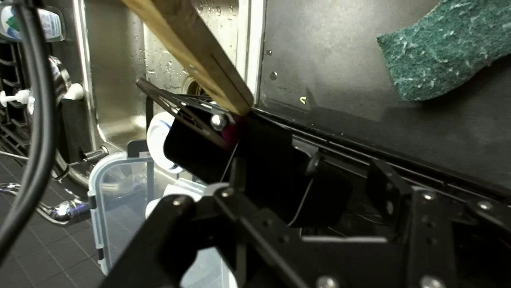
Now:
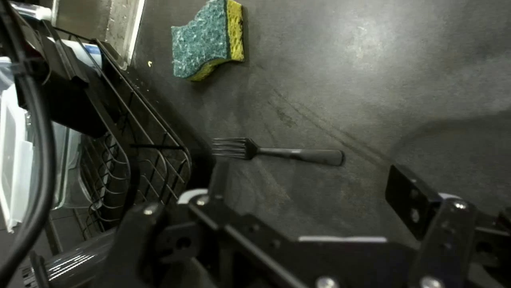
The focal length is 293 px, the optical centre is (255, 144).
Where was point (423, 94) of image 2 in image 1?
out of view
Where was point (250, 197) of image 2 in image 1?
out of view
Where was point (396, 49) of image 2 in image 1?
out of view
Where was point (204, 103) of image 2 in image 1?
[459, 124]
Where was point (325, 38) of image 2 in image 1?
out of view
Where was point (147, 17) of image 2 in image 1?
[278, 43]
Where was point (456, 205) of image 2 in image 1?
on the gripper
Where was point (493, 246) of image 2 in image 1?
on the gripper
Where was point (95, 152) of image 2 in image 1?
hidden
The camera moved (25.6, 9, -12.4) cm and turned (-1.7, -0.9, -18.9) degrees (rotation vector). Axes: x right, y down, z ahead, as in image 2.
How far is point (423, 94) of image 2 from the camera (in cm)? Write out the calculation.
In image 1: out of view, so can't triangulate
Estimated depth ≈ 21.6 cm
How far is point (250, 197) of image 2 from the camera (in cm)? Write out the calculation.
In image 1: out of view, so can't triangulate
Estimated depth ≈ 33.9 cm
